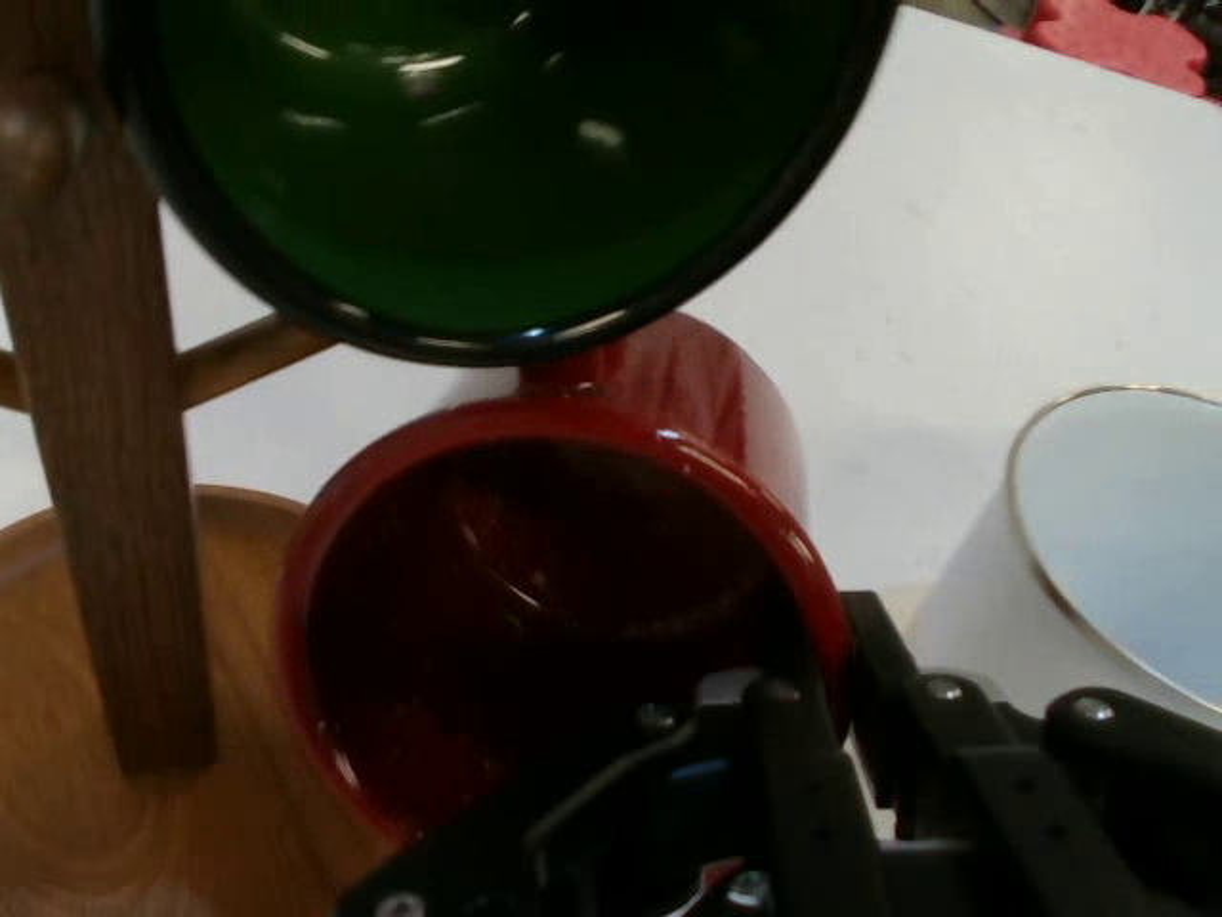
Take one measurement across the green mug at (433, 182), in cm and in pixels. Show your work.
Physical size ≈ 8.0 cm
Edge pixels: (157, 182), (810, 182)
Apparent size = 810 - 157 = 653 px
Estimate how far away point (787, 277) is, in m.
0.48
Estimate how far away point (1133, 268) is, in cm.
53.0
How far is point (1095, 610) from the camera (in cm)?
28.0
